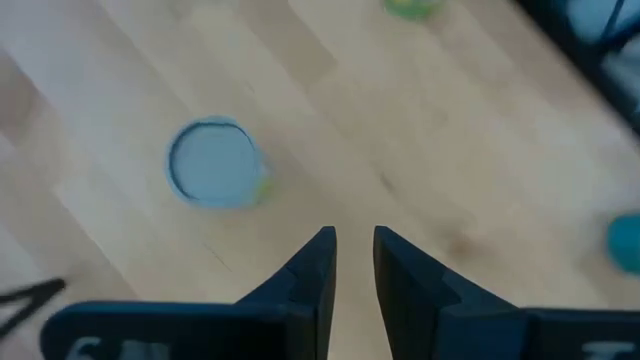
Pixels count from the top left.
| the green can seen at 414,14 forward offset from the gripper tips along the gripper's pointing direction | 10 inches. |
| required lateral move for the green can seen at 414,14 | Right. |
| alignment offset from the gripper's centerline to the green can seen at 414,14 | Right by 3 inches, then up by 4 inches. |
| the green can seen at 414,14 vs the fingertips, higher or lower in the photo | Higher. |
